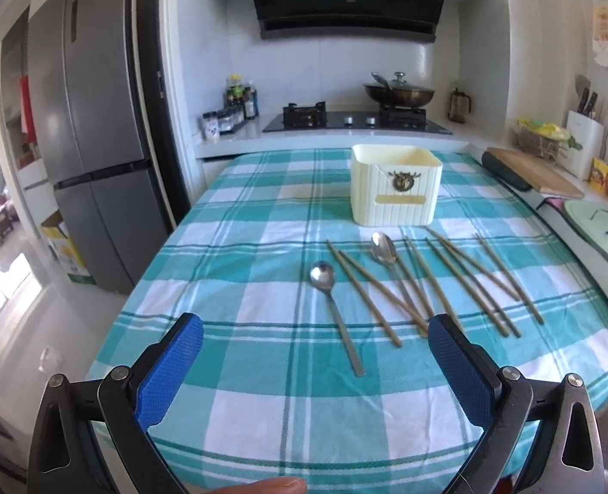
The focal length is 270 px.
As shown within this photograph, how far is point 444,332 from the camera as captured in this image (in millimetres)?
91

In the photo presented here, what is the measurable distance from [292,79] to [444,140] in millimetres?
859

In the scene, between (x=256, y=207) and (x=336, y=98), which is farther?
(x=336, y=98)

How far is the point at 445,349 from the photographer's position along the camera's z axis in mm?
89

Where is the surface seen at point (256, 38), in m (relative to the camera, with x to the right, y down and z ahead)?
(-0.264, -1.088, 1.072)

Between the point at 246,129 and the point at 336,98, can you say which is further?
the point at 336,98

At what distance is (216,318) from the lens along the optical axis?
34.1cm

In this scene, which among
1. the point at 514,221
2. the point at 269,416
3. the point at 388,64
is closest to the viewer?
the point at 269,416

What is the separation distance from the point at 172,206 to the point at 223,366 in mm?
872

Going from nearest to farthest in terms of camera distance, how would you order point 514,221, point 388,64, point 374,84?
point 514,221, point 374,84, point 388,64

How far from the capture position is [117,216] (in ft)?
3.382

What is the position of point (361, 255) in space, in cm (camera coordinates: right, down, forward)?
(9.4, 1.5, 42.8)

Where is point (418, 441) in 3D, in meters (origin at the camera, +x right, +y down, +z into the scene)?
(0.107, 0.188, 0.188)

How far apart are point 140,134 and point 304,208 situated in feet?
2.444

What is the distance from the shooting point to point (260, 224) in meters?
0.523

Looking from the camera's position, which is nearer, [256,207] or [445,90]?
[256,207]

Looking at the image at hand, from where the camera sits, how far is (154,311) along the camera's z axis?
35.2 centimetres

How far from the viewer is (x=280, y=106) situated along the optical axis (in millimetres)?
1302

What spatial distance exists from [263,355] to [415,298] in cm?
21.6

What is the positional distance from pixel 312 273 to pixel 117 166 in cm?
101.7

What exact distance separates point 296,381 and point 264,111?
1394mm

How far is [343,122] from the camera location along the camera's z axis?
1.002 metres

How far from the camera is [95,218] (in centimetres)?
105.4
